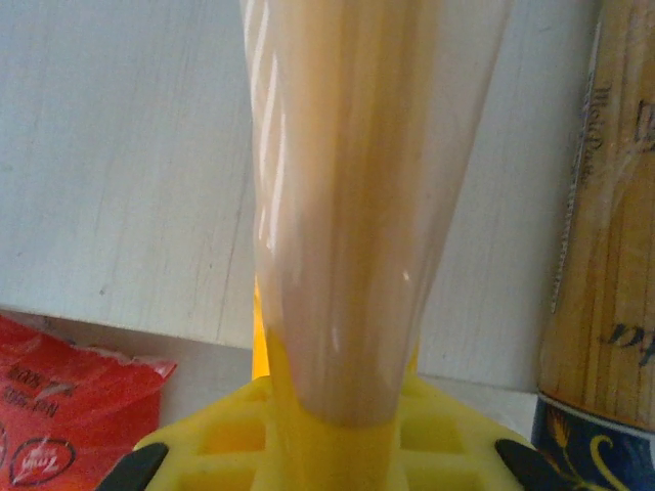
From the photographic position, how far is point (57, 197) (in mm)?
124

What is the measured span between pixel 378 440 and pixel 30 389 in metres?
0.15

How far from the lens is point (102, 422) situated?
0.15m

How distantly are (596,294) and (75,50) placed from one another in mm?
170

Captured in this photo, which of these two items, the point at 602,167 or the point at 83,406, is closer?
the point at 602,167

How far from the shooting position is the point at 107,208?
124 millimetres

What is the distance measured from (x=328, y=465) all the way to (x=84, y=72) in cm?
13.2

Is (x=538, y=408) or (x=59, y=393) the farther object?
(x=59, y=393)

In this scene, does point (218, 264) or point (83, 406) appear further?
point (83, 406)

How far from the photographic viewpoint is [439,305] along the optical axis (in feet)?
0.41

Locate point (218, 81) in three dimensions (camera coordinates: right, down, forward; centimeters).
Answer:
(-3.2, -5.2, 12.4)

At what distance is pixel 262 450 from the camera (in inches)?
2.53

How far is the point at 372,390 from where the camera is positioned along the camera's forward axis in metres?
0.07

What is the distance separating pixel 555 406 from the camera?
0.375 feet

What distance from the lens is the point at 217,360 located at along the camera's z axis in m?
0.19

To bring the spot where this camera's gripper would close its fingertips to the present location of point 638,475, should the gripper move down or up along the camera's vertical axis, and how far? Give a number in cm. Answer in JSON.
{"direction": "down", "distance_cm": 2.2}

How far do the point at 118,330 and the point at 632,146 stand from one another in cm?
20.2

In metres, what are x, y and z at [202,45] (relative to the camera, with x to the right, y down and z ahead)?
(-0.038, -0.063, 0.124)

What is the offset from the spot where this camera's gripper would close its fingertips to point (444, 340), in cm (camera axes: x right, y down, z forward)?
(3.7, -0.6, 3.3)

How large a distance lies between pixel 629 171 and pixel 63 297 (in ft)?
0.56

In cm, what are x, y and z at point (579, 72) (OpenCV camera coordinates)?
(8.2, -5.6, 12.7)

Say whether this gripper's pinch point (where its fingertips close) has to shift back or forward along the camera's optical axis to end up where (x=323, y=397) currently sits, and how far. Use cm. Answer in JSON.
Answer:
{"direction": "back", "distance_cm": 2.6}

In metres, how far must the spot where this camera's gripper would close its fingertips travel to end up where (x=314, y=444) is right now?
0.03

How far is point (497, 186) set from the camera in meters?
0.13

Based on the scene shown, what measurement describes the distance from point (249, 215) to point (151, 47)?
61mm
